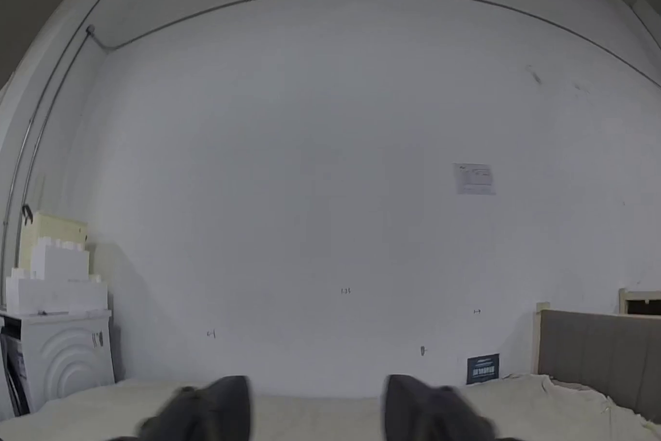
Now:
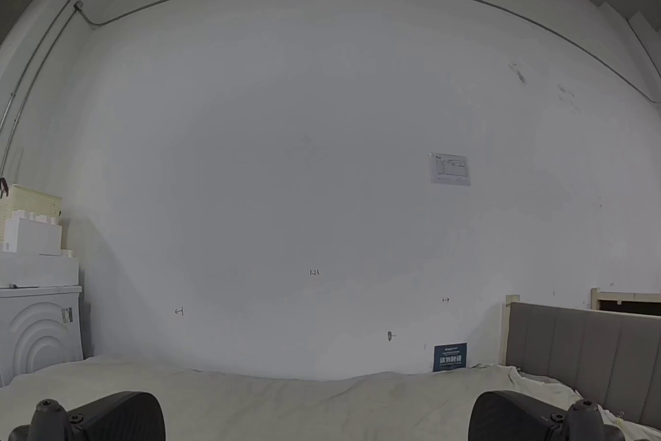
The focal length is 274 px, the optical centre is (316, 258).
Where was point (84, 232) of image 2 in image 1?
[111, 256]
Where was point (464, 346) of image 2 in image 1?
[496, 357]
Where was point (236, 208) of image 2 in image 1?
[264, 230]
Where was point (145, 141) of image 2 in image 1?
[168, 165]
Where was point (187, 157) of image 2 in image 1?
[211, 180]
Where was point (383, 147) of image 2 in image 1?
[407, 161]
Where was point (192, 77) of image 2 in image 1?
[210, 99]
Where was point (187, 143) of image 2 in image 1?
[210, 166]
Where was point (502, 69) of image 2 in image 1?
[515, 71]
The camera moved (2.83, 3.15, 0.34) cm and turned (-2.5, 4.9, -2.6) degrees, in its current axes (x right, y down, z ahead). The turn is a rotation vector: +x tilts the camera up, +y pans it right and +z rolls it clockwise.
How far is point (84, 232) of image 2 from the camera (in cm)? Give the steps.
In image 1: (111, 256)
Lens distortion: too large to triangulate
Depth ≈ 122.6 cm
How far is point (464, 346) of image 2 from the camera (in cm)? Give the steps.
In image 1: (496, 357)
Lens distortion: too large to triangulate
Depth ≈ 115.2 cm
